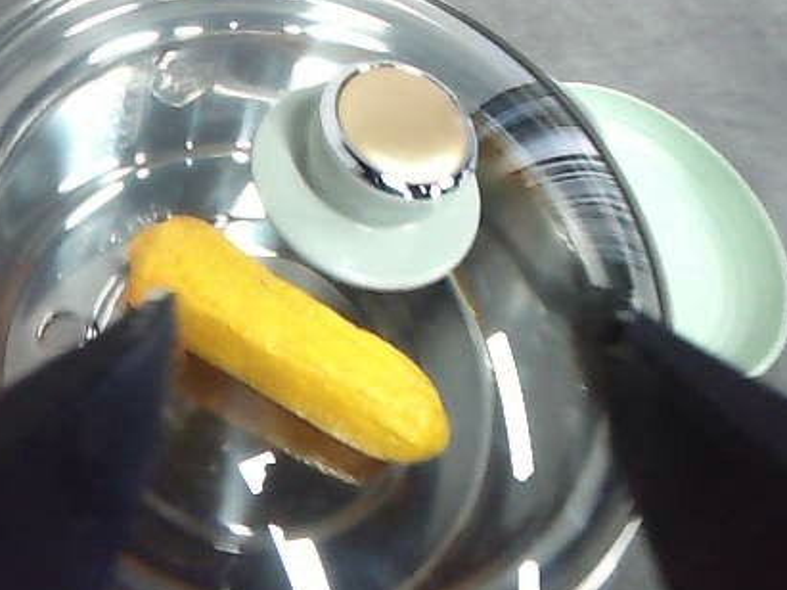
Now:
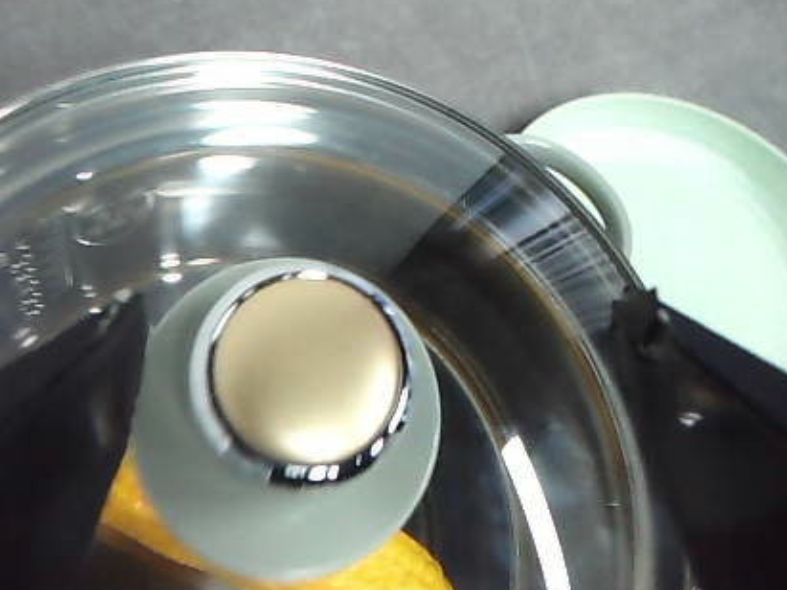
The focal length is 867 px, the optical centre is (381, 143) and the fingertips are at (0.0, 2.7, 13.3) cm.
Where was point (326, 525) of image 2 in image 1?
[386, 253]
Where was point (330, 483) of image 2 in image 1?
[404, 199]
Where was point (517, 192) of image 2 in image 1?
[539, 116]
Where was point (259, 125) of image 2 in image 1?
[323, 21]
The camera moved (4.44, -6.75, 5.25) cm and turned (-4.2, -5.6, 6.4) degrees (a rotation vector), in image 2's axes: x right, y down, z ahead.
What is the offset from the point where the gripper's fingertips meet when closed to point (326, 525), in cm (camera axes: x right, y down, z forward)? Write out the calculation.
In image 1: (386, 253)
Lens distortion: small
With the camera's turn undone = (386, 253) rotated by (4.2, 5.6, -6.4) degrees = (479, 183)
Parallax in y = 183 − 525 = -342 px
Pixels from centre = 183 − 143 = 40 px
Depth = (focal length × move down − pixels from centre × move ahead) ÷ parallax = (867 × (-6.75) − 40 × 5.25) ÷ (-342) = (-5852.25 − 210) ÷ (-342) = -6062.25 ÷ (-342) = 17.7 cm
Right of the camera = (x − centre x) × depth ÷ focal length = (326 − 381) × 17.7 ÷ 867 = -1.1 cm
Down from the camera = (y − centre y) × depth ÷ focal length = (525 − 143) × 17.7 ÷ 867 = 7.8 cm
Offset = (right, down, depth) − fingertips = (-1.1, 7.8, 17.7) − (0.0, 2.7, 13.3) = (-1.1, 5.1, 4.4) cm
Between the fingers? no
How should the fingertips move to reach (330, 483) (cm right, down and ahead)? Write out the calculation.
In image 1: (404, 199)
Lens distortion: small
With the camera's turn undone = (404, 199) rotated by (4.2, 5.6, -6.4) degrees = (492, 128)
Parallax in y = 128 − 483 = -355 px
Pixels from centre = 128 − 143 = -15 px
Depth = (focal length × move down − pixels from centre × move ahead) ÷ parallax = (867 × (-6.75) − (-15) × 5.25) ÷ (-355) = (-5852.25 − (-78.75)) ÷ (-355) = -5773.5 ÷ (-355) = 16.3 cm
Right of the camera = (x − centre x) × depth ÷ focal length = (330 − 381) × 16.3 ÷ 867 = -1.0 cm
Down from the camera = (y − centre y) × depth ÷ focal length = (483 − 143) × 16.3 ÷ 867 = 6.4 cm
Offset = (right, down, depth) − fingertips = (-1.0, 6.4, 16.3) − (0.0, 2.7, 13.3) = (-1.0, 3.7, 3.0) cm
Between the fingers? no
